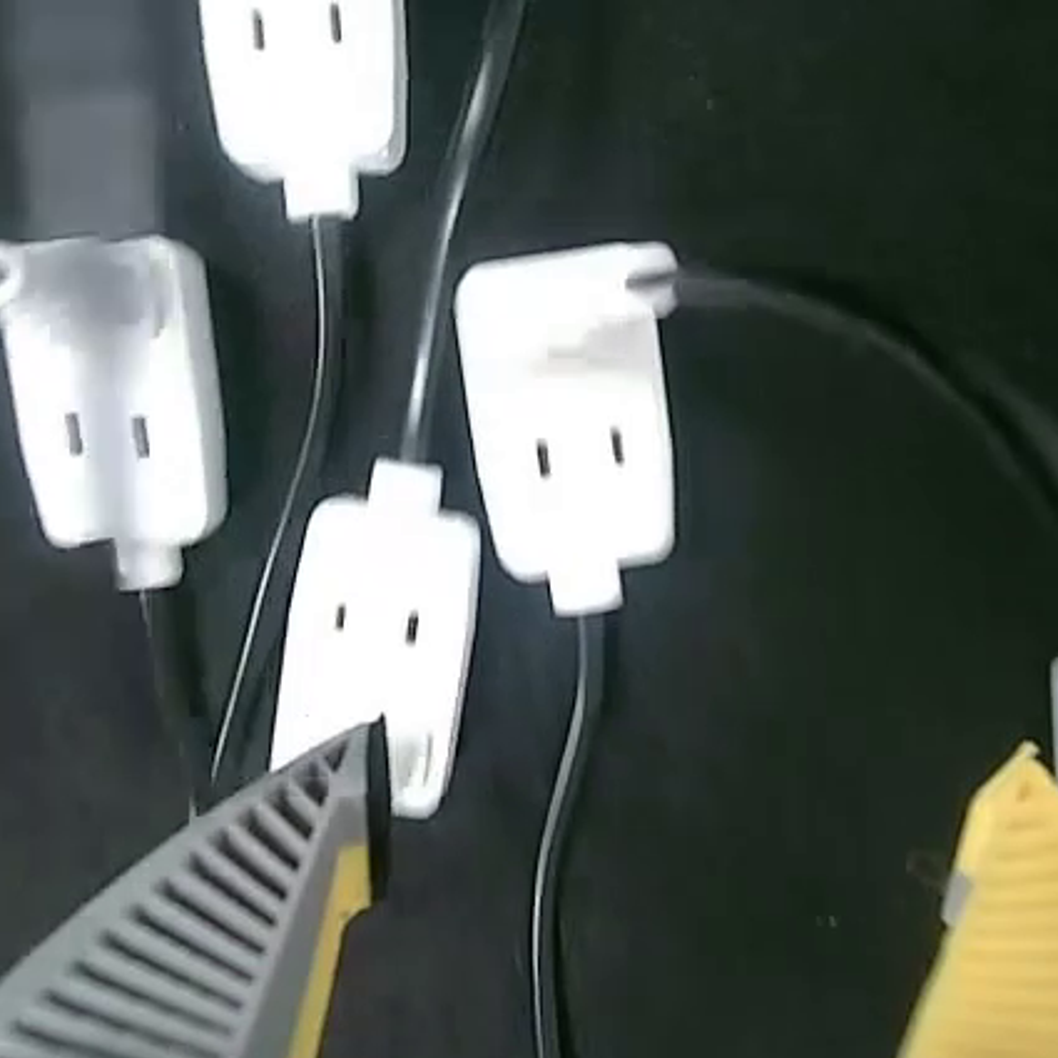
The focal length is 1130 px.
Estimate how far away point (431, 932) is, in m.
0.21
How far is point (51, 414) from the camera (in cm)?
17.2
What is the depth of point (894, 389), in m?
0.18
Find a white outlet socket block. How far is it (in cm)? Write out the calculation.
Position in the image: (387, 573)
Edge pixels: (290, 623), (470, 648)
Apparent span = √((470 − 290)² + (648 − 623)²) = 182 px
Real span ≈ 2.9 cm
Depth = focal length × real span ÷ apparent span = 1130 × 2.9 ÷ 182 = 18.0 cm
